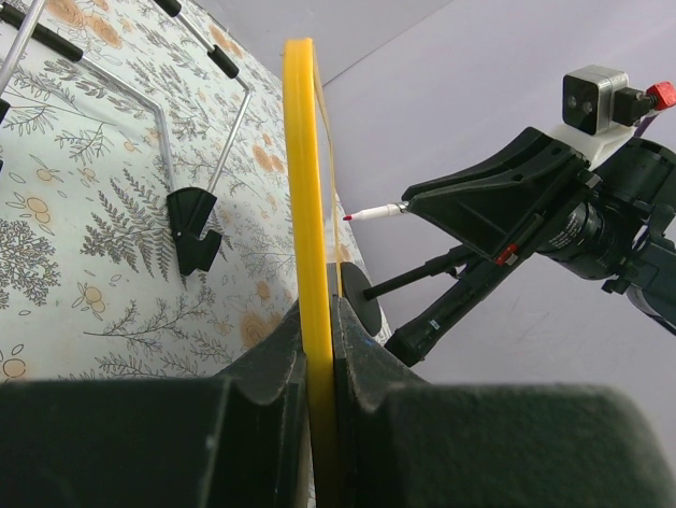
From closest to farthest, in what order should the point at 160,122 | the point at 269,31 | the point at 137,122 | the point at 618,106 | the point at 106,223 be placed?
the point at 106,223
the point at 618,106
the point at 137,122
the point at 160,122
the point at 269,31

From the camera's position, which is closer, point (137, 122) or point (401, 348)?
point (137, 122)

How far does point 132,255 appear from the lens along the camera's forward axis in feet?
0.93

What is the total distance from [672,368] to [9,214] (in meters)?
0.75

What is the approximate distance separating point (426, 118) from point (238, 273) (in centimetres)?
53.2

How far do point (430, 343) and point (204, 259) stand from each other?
0.990ft

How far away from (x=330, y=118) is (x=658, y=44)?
541 millimetres

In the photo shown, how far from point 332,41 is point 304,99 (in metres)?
0.79

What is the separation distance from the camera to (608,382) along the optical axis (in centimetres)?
60.9

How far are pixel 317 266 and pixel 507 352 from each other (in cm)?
66.3

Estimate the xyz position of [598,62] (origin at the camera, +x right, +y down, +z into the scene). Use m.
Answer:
(0.405, -0.297, 0.662)

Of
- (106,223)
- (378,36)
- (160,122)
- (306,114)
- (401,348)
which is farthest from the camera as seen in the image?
(378,36)

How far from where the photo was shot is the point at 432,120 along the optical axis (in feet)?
2.52

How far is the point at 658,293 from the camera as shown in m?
0.34

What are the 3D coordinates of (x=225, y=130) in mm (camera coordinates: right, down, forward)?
(-131, -143, 487)

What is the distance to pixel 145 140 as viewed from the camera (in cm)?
35.0

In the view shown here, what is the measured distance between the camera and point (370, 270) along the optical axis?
78.7 cm

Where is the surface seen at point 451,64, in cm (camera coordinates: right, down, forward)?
(20.6, -34.3, 76.5)

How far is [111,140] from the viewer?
0.32m

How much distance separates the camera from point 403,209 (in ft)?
1.07

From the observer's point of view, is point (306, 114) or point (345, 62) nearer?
point (306, 114)

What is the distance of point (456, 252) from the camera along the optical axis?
54.9cm

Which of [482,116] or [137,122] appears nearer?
[137,122]
